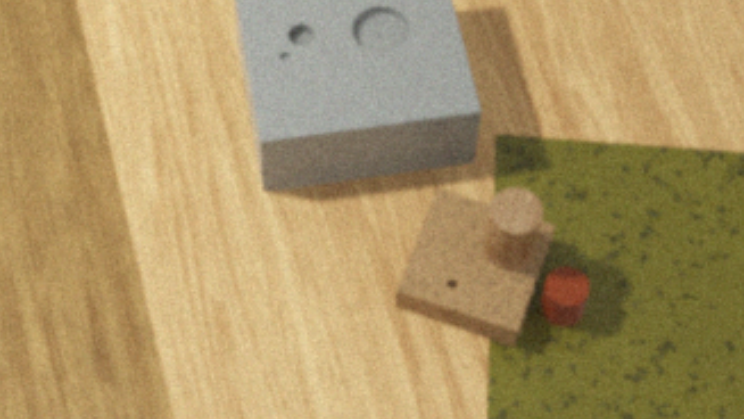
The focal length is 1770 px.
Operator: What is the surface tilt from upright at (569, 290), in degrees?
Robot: ~89 deg
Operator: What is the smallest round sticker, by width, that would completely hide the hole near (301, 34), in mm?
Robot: ~18 millimeters
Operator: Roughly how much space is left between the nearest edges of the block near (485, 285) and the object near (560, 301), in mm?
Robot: ~6 millimeters
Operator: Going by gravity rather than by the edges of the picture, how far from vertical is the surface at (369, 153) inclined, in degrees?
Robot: ~0 deg
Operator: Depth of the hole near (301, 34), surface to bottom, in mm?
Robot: ~9 millimeters
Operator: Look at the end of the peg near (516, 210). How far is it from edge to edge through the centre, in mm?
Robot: ~33 millimeters
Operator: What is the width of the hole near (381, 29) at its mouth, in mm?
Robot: ~40 millimeters
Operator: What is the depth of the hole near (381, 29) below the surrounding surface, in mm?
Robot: ~8 millimeters
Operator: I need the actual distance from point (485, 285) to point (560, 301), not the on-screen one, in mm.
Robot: ~49 millimeters
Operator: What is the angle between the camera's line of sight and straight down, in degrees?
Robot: ~30 deg
